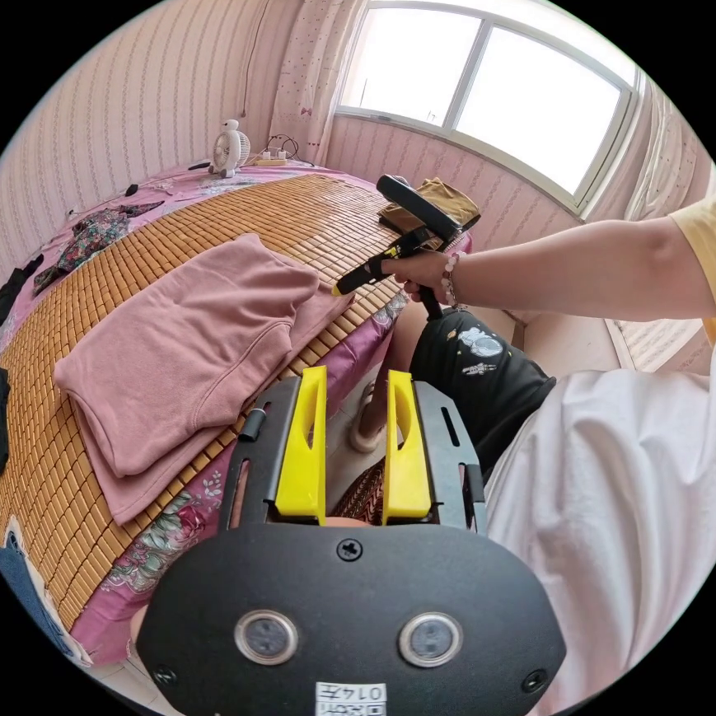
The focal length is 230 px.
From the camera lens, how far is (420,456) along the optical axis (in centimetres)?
7.5

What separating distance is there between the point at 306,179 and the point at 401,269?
3.658 feet

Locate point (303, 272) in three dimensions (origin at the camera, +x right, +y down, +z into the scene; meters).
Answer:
(-0.101, -0.159, 0.409)

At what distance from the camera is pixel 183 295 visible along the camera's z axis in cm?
39.3

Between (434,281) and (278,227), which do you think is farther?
(278,227)

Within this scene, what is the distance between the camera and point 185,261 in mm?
482

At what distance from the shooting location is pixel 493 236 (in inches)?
53.73

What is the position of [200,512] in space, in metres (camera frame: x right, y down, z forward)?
(-0.227, 0.218, 0.239)

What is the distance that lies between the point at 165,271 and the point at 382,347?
1.976ft

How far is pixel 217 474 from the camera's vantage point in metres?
0.27

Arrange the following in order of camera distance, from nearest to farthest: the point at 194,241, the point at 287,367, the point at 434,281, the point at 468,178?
1. the point at 434,281
2. the point at 287,367
3. the point at 194,241
4. the point at 468,178

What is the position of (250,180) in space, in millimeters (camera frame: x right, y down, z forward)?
(-551, -912, 912)

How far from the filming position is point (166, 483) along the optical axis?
0.22m

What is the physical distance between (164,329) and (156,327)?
2.1 cm

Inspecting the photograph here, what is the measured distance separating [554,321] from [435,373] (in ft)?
4.75

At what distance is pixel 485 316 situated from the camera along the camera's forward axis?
156.0cm

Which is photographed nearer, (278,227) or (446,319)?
(446,319)

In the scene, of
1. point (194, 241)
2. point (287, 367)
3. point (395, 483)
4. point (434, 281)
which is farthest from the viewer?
point (194, 241)

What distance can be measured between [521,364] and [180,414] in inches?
19.77

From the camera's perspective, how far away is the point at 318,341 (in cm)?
41.6

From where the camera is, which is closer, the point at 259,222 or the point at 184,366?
the point at 184,366

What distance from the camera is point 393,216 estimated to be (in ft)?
2.41

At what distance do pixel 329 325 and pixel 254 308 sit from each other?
0.14 metres
